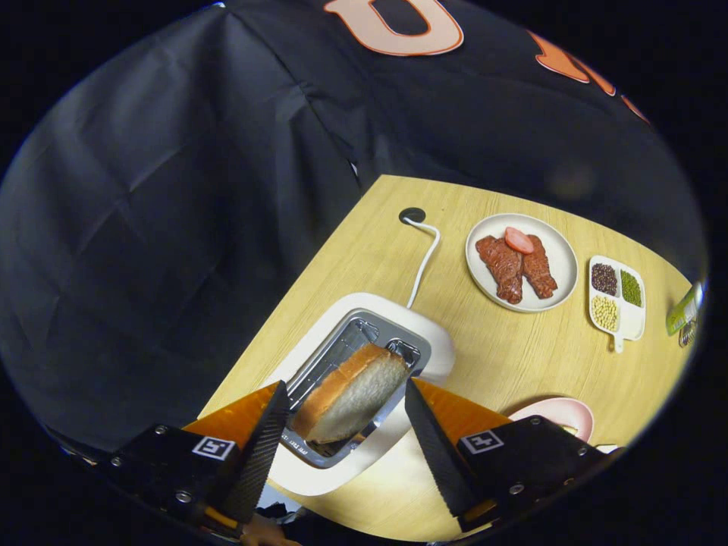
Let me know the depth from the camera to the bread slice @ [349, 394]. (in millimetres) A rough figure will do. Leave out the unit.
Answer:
128
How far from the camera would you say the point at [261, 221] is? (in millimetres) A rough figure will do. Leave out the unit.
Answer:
795
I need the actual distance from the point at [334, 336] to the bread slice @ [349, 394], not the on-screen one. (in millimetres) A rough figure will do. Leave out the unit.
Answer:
85
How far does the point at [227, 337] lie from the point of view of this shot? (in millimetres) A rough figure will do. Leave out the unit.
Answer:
760
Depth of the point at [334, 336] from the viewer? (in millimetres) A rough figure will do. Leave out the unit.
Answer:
209
